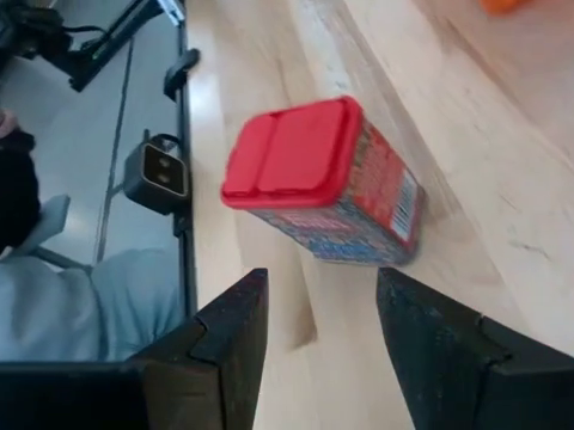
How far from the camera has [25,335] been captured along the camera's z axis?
58.0 cm

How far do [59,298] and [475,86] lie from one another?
0.705m

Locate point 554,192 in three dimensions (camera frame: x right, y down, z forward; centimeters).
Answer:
(11.5, -1.0, 16.7)

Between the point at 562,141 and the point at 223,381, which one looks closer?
the point at 223,381

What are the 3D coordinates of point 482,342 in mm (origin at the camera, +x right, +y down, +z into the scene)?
(32, 21, 64)

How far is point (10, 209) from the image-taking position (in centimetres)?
67.8

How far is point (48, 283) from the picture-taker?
67.6 centimetres

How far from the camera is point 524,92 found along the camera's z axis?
0.193 meters

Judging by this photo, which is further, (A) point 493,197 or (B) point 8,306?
(B) point 8,306

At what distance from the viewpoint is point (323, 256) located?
221mm

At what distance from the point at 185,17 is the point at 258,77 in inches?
9.88

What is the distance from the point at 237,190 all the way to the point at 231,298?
88 millimetres

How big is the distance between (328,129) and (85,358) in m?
0.650

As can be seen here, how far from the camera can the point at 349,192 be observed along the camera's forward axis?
0.476 ft

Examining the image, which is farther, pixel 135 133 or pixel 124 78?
pixel 124 78

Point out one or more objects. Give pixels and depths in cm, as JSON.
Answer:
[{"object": "seated person", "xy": [32, 287], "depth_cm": 64.6}]

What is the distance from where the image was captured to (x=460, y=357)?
0.064m

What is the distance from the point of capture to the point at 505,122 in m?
0.193
